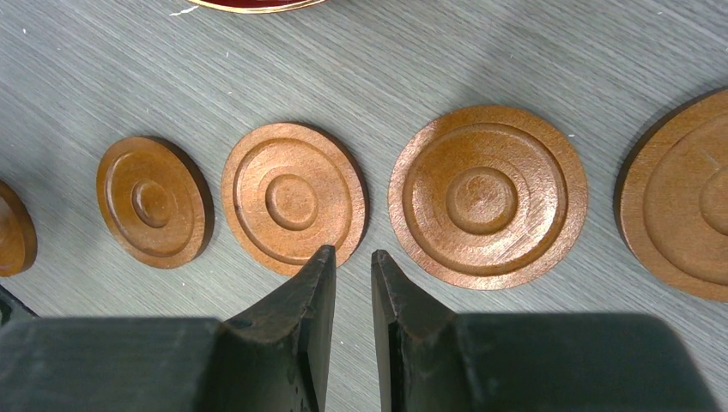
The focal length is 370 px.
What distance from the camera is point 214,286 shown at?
312 millimetres

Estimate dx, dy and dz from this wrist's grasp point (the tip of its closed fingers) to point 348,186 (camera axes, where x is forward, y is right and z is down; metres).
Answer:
(0.088, -0.004, -0.033)

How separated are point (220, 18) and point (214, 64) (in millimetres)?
30

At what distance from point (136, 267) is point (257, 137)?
191 millimetres

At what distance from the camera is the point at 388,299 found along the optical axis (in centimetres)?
9.0

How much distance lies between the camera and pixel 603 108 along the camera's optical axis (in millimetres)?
191

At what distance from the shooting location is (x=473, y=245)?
224 mm

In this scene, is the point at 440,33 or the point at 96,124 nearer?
the point at 440,33

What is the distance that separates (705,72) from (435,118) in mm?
128

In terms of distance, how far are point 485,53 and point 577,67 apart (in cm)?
4.7

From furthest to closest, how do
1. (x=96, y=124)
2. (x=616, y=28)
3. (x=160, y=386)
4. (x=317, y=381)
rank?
(x=96, y=124) > (x=616, y=28) > (x=317, y=381) > (x=160, y=386)

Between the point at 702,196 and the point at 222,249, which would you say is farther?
the point at 222,249

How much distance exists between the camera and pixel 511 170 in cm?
20.6

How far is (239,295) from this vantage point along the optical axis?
30.7cm

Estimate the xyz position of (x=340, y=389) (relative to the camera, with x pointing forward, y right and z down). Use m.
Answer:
(0.302, -0.016, 0.146)

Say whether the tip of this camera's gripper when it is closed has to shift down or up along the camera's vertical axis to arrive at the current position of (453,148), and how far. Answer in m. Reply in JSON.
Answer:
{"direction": "up", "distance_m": 0.054}

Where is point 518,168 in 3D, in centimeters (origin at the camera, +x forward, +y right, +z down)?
(20.4, 8.8, -2.3)

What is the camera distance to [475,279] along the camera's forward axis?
0.227 metres

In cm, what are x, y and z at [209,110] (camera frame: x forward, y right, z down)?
(26.5, -10.7, -7.2)

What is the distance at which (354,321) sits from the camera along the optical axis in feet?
0.912

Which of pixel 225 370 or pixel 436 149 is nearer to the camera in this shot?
pixel 225 370

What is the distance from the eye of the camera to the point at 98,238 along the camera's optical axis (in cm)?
34.0

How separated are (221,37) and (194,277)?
193 millimetres

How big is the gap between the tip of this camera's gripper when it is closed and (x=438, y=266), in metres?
0.099

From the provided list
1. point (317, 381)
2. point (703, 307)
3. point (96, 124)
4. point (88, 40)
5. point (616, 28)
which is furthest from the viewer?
point (96, 124)

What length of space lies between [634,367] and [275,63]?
24.8 cm

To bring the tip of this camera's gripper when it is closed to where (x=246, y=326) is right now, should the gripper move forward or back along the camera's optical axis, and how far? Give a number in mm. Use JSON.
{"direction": "back", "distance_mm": 78}
